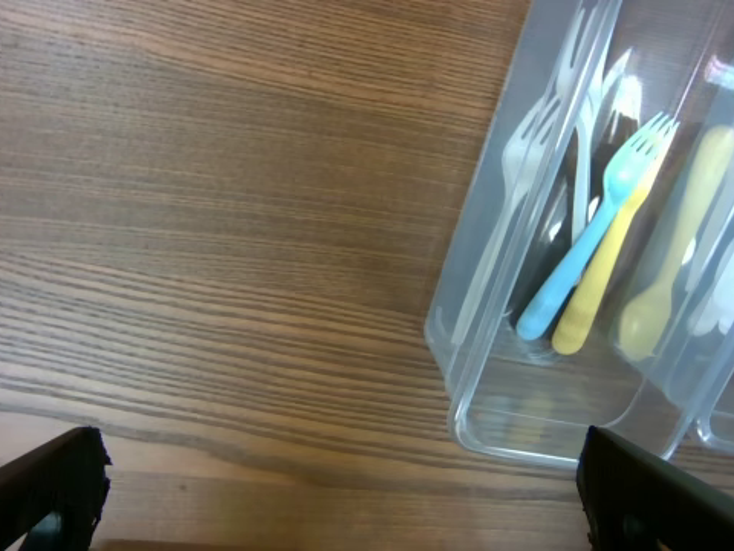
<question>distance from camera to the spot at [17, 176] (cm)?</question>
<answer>The depth is 27.1 cm.</answer>
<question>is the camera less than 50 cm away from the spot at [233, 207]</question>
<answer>Yep.</answer>
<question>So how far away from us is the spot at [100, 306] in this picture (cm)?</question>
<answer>Roughly 30.1 cm from the viewpoint.</answer>
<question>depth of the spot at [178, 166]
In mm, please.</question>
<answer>I'd say 282 mm.</answer>
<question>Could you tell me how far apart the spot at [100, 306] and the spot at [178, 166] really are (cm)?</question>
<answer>Straight line: 10.2 cm.</answer>
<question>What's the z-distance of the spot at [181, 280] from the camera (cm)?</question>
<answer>The spot at [181, 280] sits about 30.3 cm away.</answer>
